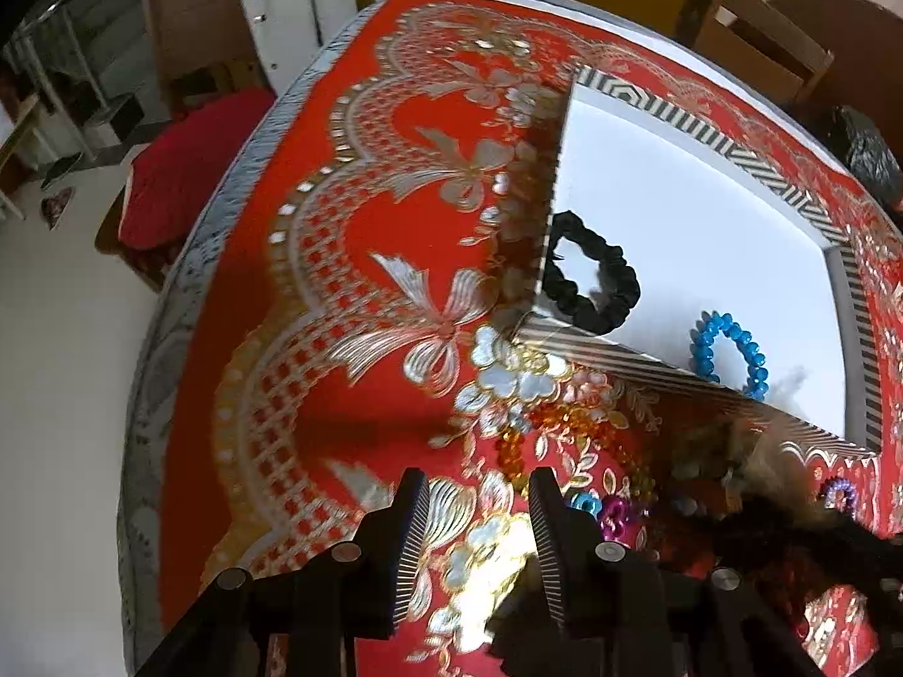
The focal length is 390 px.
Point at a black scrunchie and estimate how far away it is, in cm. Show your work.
Pixel: (566, 224)
Edge pixels: (548, 250), (630, 309)
Size in pixels = sqrt((630 - 548)^2 + (309 - 250)^2) = 101 px
Physical size ≈ 5.3 cm
Depth = focal length * physical size / size in pixels = 390 * 5.3 / 101 = 20.5 cm
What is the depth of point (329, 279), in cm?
18.0
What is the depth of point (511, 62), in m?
0.253
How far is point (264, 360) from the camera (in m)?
0.165
